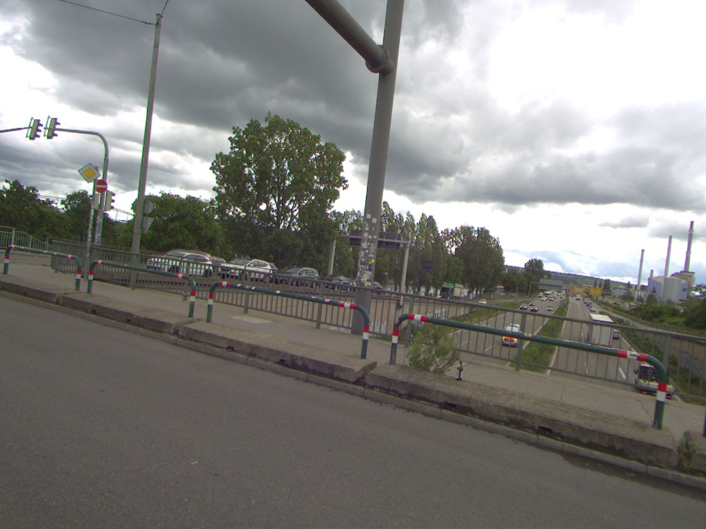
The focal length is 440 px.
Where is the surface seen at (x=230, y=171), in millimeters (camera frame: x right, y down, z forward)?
(-13610, -10010, 49928)

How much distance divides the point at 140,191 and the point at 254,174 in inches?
1132

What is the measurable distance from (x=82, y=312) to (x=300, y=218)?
43.1 m

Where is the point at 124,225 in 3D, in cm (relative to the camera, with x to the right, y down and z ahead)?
(-2117, -349, 4208)

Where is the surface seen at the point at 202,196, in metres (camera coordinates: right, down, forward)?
(-13.88, -5.99, 41.49)

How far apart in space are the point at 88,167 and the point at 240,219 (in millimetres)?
41019

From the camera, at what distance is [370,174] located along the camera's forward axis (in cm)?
925

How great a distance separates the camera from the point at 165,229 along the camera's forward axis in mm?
40179

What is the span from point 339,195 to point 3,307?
49514 mm

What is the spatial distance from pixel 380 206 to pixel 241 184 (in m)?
47.2

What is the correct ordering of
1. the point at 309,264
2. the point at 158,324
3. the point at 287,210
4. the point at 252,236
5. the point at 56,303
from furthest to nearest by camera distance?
the point at 309,264 → the point at 252,236 → the point at 287,210 → the point at 56,303 → the point at 158,324

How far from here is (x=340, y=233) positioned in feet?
221

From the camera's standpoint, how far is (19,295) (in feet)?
31.7

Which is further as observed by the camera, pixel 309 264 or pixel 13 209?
pixel 309 264

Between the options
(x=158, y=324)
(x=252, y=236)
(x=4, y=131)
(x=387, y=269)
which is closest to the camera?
(x=158, y=324)

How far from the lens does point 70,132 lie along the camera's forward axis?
21.1m

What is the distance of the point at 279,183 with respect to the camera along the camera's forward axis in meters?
56.1

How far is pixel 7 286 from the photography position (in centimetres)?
992

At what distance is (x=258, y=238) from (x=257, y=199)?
22.9 feet

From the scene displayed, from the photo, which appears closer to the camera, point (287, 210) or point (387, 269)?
point (287, 210)

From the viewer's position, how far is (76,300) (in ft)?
28.5

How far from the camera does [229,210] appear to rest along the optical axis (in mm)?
56180
